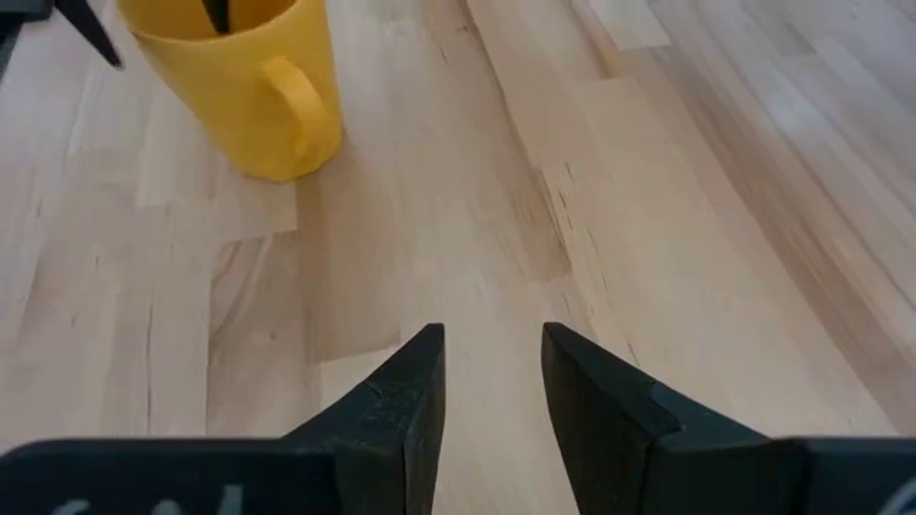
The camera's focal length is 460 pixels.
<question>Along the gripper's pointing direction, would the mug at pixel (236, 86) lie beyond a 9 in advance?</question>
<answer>No</answer>
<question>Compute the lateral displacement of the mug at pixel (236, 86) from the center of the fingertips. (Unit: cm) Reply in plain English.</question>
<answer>Seen from the wrist camera, the mug at pixel (236, 86) is offset from the fingertips by 11.0 cm to the left.</answer>
